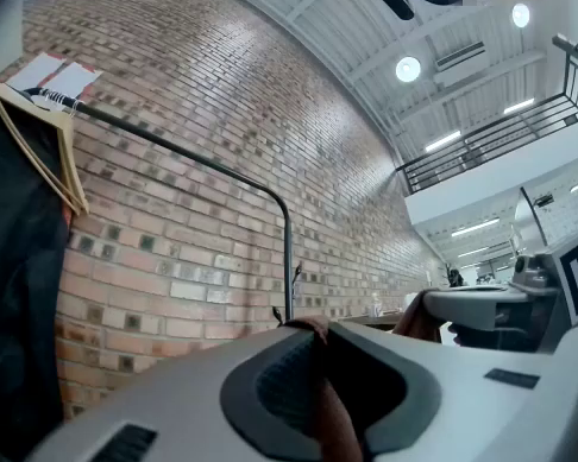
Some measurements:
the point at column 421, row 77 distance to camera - 2.81 m.
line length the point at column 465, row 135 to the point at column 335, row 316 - 4.31 m.
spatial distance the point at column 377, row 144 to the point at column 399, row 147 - 2.46 m.
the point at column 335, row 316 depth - 0.93 m.
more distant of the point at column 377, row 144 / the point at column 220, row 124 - The point at column 377, row 144.
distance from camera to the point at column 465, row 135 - 2.31 m.
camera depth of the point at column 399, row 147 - 4.68 m.
